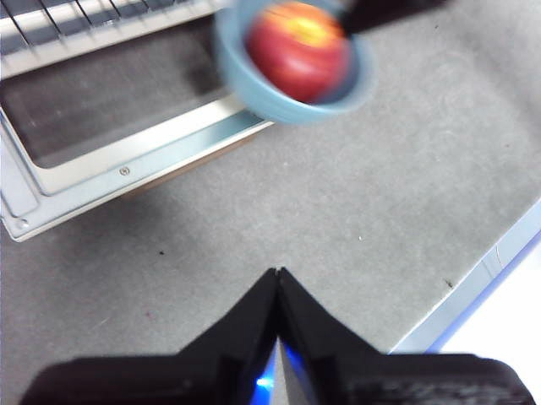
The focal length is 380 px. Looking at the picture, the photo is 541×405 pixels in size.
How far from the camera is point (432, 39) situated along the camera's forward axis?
0.51 meters

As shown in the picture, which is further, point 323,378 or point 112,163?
point 112,163

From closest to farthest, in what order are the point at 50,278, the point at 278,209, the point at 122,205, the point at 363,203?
1. the point at 50,278
2. the point at 122,205
3. the point at 278,209
4. the point at 363,203

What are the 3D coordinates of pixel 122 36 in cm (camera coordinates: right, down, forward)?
(-13.7, -14.8, 34.3)

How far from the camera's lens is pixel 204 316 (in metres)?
0.31

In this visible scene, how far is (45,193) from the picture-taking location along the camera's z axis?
273 mm

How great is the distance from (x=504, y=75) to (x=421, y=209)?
266 mm

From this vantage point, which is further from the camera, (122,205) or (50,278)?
(122,205)

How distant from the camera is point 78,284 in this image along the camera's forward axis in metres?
0.30

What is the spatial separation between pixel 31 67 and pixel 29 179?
10.2 cm

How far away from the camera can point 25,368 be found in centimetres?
26.9

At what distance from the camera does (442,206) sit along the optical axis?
0.41 metres

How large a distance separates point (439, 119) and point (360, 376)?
0.47 m

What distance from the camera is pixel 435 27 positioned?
524 mm

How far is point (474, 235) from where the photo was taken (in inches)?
16.14

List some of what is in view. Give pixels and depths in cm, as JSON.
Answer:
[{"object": "apple", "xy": [297, 50], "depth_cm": 28.4}]

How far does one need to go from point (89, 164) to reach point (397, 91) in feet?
1.15

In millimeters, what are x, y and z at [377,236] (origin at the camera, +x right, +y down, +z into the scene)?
(99, 33, 380)
